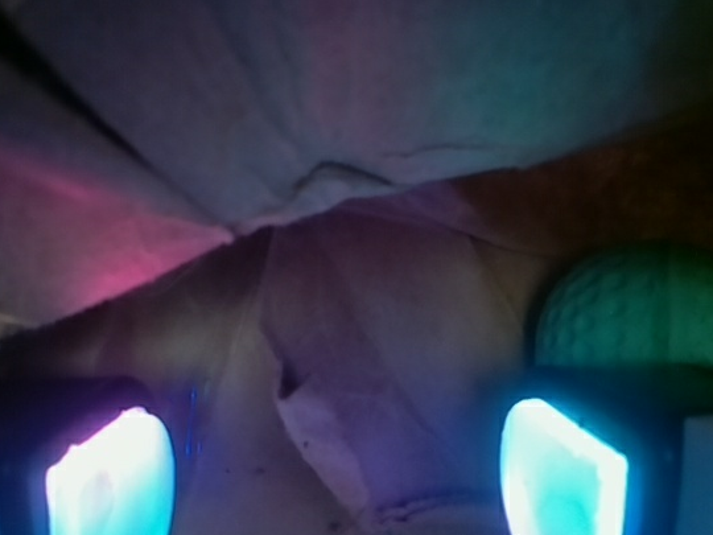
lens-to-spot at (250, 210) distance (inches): 3
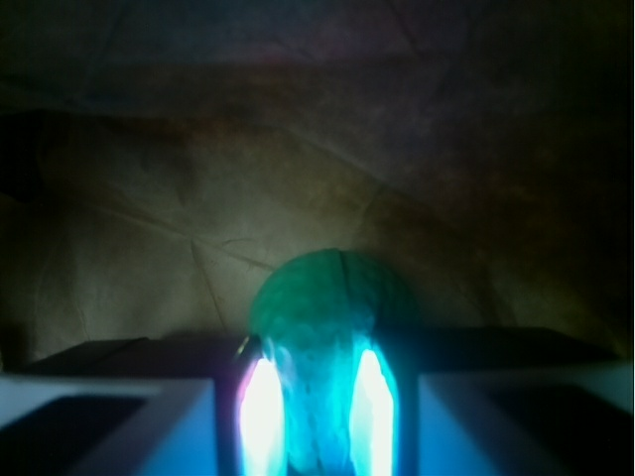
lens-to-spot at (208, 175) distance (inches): 3
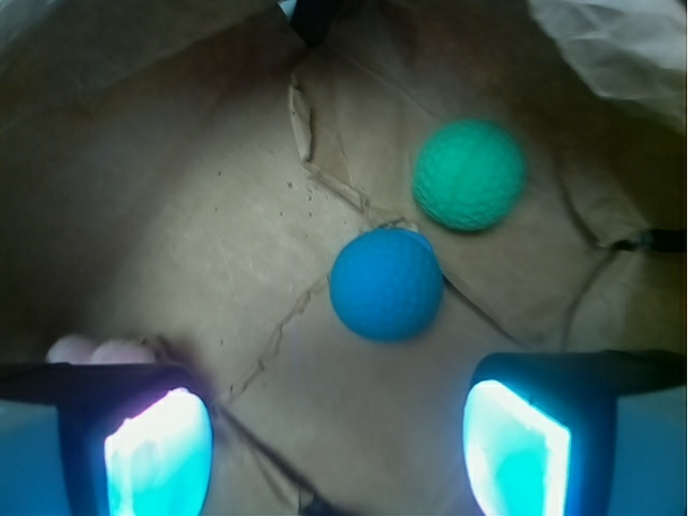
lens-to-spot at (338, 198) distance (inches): 6
